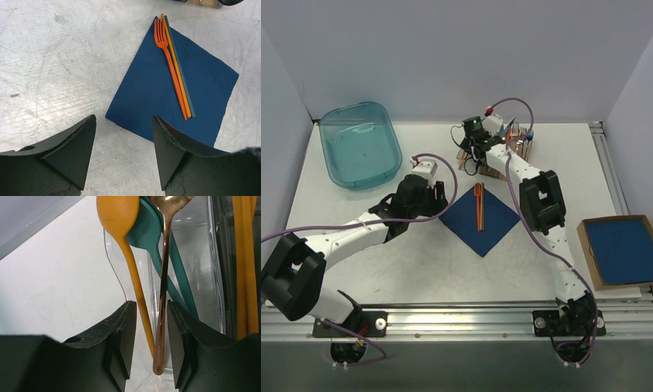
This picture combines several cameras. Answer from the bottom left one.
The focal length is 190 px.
end effector to the orange spoon at column 119, row 200 axial: 3.2cm
the orange spoon at column 119, row 200 left or right of hand: Left
end effector lateral offset to the copper spoon at column 164, row 284: Right by 1.1cm
